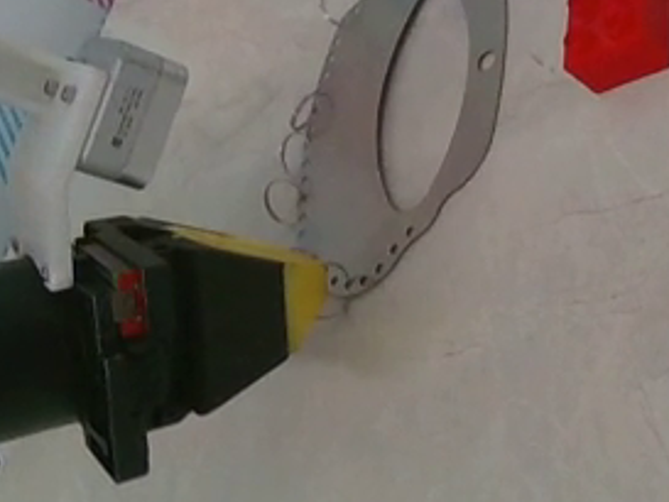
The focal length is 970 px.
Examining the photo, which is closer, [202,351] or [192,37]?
[202,351]

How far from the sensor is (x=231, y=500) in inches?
16.04

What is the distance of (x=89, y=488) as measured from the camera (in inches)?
20.04

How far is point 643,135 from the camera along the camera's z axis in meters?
0.299

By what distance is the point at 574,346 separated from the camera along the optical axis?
291mm

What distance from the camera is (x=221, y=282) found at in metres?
0.331

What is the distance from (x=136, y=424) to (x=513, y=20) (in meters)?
0.207

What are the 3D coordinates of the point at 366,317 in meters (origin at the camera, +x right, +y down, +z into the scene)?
(0.013, 0.026, 0.382)

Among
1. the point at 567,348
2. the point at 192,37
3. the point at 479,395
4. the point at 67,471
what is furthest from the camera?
the point at 192,37

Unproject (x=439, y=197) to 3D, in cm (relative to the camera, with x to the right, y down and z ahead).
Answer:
(4.1, -2.1, 37.2)

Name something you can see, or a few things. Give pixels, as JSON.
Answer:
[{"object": "keyring", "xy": [339, 194]}]

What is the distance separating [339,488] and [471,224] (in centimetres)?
10.7

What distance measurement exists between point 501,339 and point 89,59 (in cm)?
15.7

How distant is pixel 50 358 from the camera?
0.313 metres

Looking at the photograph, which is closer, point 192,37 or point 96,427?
point 96,427

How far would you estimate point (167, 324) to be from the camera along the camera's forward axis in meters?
0.309

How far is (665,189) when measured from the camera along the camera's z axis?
285 mm

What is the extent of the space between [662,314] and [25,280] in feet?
0.642
